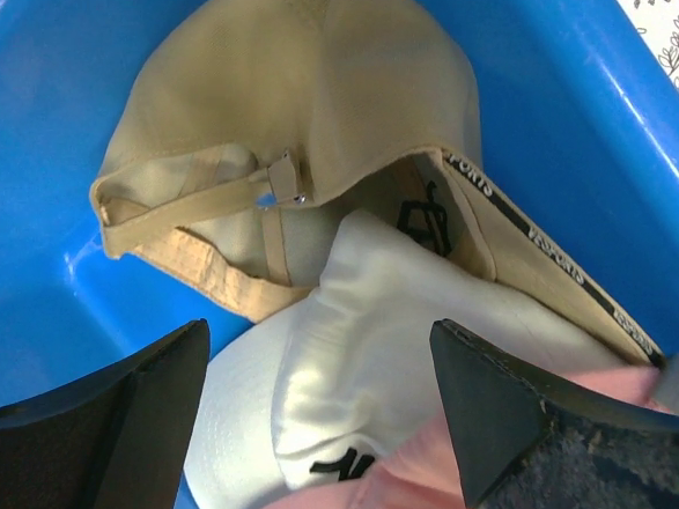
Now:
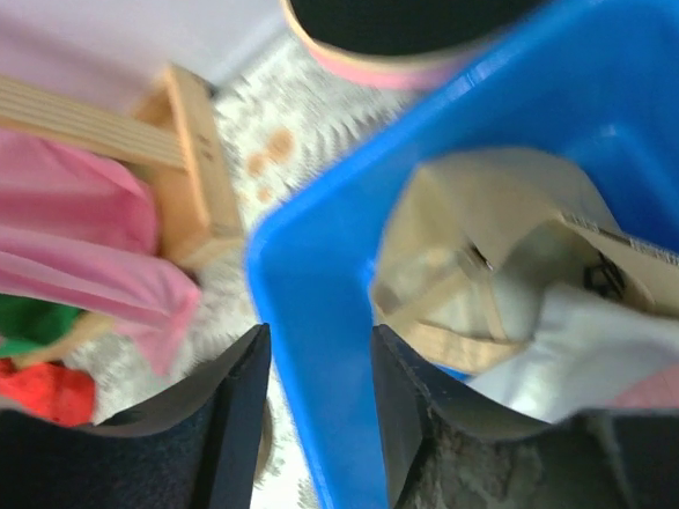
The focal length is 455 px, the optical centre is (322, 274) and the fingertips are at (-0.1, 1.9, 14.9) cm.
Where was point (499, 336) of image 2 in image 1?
[278, 272]
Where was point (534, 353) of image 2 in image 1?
[317, 305]
